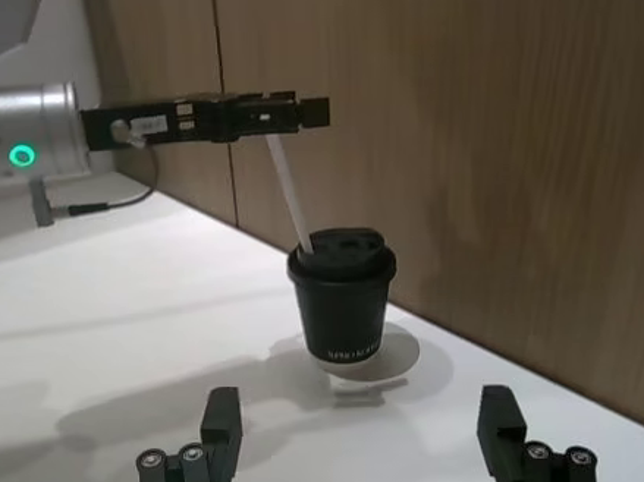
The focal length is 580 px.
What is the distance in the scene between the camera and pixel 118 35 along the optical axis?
93.1cm

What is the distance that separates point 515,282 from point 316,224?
0.266 metres

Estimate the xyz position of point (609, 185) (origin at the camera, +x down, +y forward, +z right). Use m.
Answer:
(-0.038, 0.399, 0.198)

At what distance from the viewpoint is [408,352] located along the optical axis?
0.486 metres

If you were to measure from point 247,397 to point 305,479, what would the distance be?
0.092 meters

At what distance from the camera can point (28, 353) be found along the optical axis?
48.7cm

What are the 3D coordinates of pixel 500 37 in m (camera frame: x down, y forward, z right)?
(-0.148, 0.429, 0.130)

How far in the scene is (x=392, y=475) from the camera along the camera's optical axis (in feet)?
1.211

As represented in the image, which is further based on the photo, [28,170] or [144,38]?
[144,38]

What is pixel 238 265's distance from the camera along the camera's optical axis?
0.617 m

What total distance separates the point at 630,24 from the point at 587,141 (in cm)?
7.7

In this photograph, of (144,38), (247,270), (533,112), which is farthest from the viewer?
(144,38)

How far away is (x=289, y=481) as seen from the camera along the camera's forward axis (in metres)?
0.365

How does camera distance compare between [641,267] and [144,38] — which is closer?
[641,267]

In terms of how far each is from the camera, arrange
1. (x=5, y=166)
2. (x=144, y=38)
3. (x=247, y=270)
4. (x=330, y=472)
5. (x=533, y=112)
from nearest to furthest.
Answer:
(x=5, y=166), (x=330, y=472), (x=533, y=112), (x=247, y=270), (x=144, y=38)

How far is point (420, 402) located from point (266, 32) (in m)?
0.430

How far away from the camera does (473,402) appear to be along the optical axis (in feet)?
1.408

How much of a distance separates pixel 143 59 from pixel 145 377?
23.49 inches

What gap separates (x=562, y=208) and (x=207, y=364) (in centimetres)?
30.5

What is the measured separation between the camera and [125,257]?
25.23 inches

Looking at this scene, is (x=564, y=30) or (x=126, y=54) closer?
(x=564, y=30)

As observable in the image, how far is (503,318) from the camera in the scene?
50.7cm

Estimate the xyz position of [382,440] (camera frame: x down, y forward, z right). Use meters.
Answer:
(0.141, 0.397, 0.042)
